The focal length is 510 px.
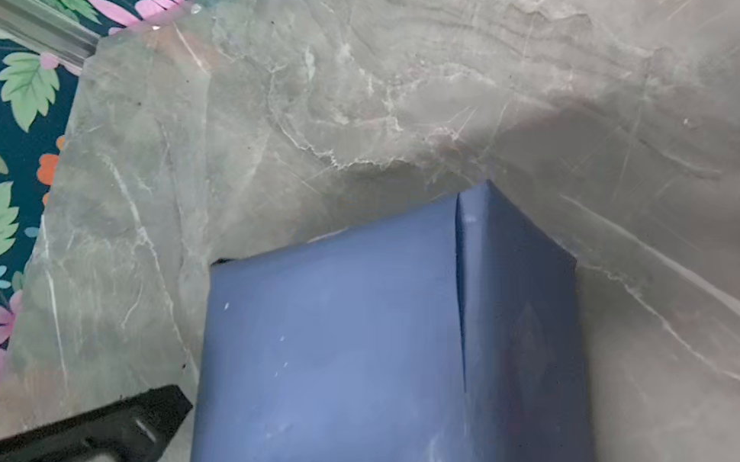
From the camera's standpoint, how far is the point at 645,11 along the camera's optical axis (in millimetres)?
209

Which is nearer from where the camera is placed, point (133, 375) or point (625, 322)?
point (625, 322)

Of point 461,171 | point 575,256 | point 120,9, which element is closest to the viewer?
point 575,256

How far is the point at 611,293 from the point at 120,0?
0.577 m

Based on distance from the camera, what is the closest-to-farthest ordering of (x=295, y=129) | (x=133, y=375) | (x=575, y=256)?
1. (x=575, y=256)
2. (x=295, y=129)
3. (x=133, y=375)

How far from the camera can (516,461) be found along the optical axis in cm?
13.0

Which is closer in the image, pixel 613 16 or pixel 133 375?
pixel 613 16

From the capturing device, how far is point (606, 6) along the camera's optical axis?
8.79 inches

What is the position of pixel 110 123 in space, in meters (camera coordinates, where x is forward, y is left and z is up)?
(0.561, 0.230, 0.090)

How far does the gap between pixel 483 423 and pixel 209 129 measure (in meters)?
0.358

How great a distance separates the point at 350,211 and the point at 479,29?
116mm

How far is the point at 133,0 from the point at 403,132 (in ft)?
1.368

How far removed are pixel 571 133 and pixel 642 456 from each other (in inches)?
5.13

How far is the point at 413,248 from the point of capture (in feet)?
0.511

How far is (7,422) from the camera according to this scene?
1.763ft

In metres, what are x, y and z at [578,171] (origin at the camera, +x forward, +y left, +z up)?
(0.210, -0.091, 0.024)

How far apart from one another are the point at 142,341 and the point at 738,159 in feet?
1.319

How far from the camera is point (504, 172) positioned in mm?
237

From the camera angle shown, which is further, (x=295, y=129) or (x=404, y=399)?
(x=295, y=129)

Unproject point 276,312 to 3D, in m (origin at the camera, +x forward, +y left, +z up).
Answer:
(0.191, 0.030, -0.028)

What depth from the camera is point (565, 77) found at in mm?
228

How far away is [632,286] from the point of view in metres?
0.181

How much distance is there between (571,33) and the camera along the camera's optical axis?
233 millimetres
